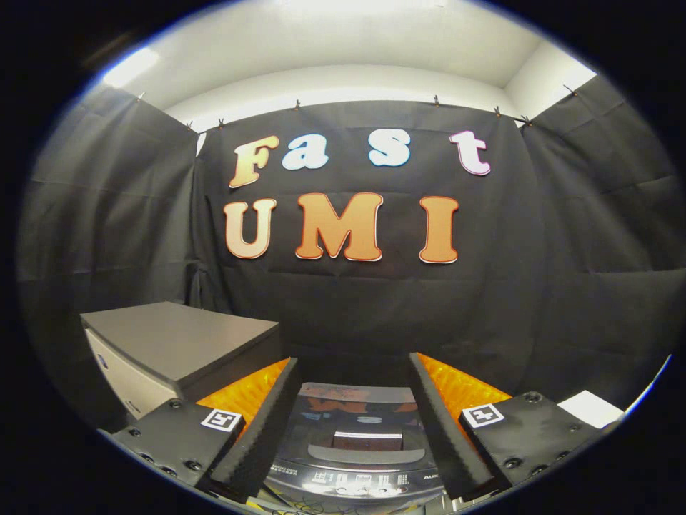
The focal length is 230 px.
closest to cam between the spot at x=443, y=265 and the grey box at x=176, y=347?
grey box at x=176, y=347
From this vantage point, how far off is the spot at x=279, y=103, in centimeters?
124.3
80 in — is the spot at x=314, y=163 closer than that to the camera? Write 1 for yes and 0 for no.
1
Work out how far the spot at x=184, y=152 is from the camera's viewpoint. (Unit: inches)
44.4
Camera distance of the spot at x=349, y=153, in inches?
42.1
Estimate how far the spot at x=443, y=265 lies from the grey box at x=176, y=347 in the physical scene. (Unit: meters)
0.976
